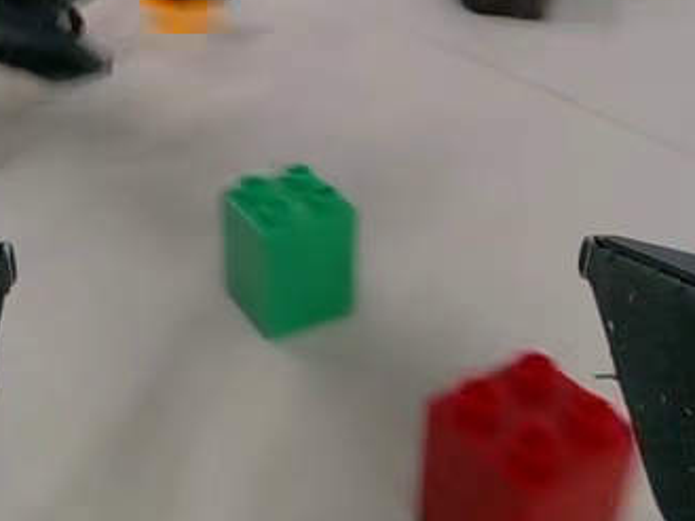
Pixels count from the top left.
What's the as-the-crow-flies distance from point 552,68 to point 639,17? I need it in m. Around 0.120 meters.
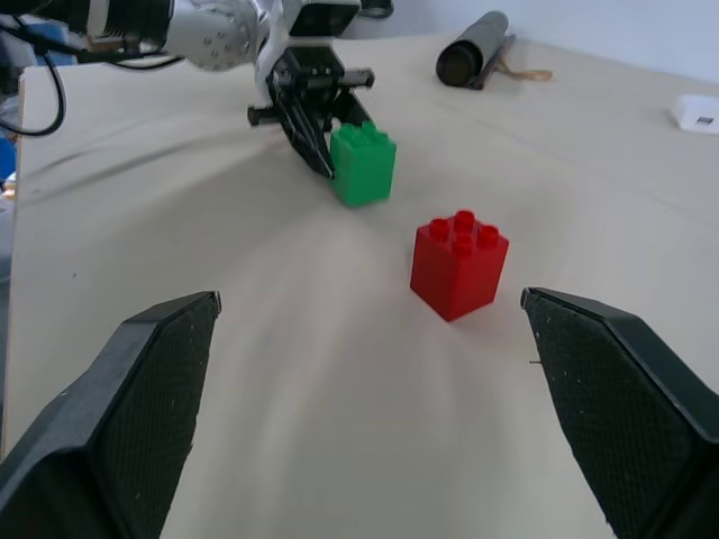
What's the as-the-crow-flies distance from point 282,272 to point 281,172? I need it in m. Around 0.123 meters.
